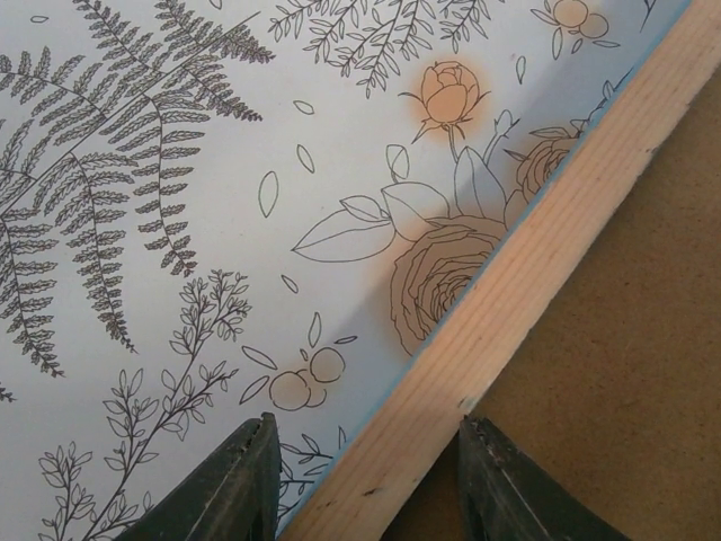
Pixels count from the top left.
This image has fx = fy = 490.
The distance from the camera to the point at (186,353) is 11.6cm.
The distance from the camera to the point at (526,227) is 10.4cm.
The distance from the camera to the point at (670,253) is 11.6cm.
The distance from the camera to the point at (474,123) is 13.0cm.
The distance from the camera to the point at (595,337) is 11.2cm.
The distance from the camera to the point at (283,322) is 11.8cm.
